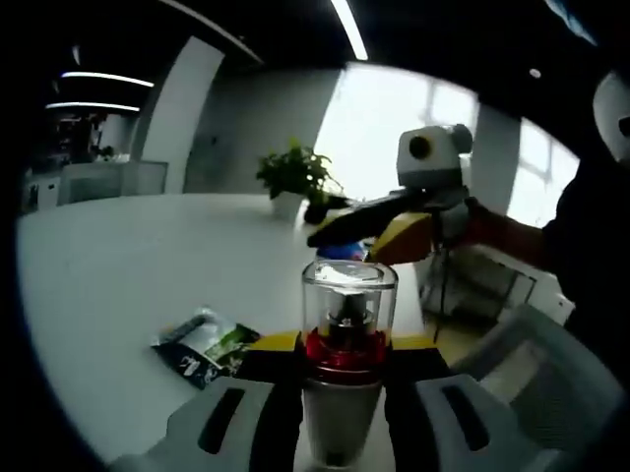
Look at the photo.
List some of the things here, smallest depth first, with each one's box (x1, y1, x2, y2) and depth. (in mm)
- black snack packet: [152, 307, 261, 389]; 185 mm
- green potted plant: [256, 141, 337, 221]; 834 mm

